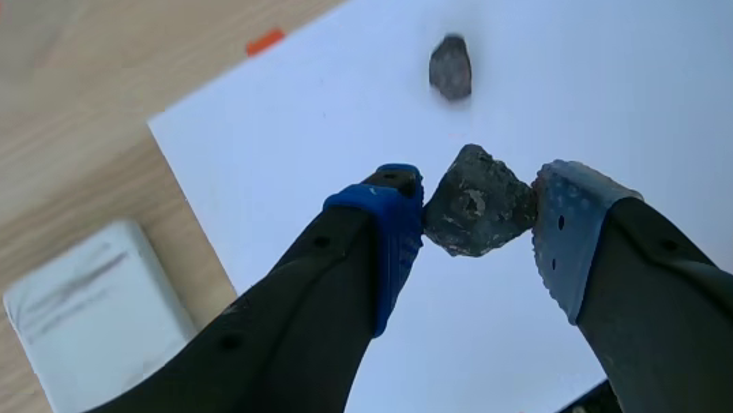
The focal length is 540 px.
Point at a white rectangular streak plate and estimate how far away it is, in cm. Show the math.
Position in the image: (93, 315)
Edge pixels: (27, 356), (168, 280)
Apparent span = sqrt((168 - 27)^2 + (356 - 280)^2) = 160 px
Real span: about 6.3 cm
Depth = focal length * real span / apparent span = 540 * 6.3 / 160 = 21.3 cm
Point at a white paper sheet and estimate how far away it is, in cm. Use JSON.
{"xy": [672, 96], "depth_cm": 24.3}
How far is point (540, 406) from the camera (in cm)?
21.9
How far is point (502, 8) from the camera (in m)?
0.255
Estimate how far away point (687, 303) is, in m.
0.085
